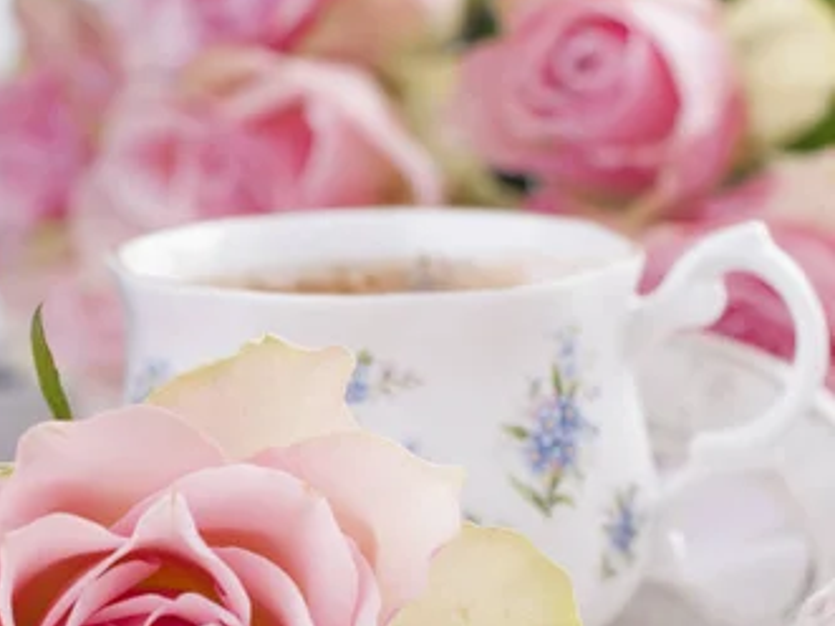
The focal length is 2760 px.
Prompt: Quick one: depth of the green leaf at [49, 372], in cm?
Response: 40.3

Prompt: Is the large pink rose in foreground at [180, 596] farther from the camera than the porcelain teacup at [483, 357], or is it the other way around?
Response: porcelain teacup

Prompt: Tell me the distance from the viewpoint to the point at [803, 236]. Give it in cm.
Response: 52.3

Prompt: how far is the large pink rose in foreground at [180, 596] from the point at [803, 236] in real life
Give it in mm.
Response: 209

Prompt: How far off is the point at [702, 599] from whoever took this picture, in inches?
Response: 18.8

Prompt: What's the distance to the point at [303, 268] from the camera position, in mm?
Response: 489

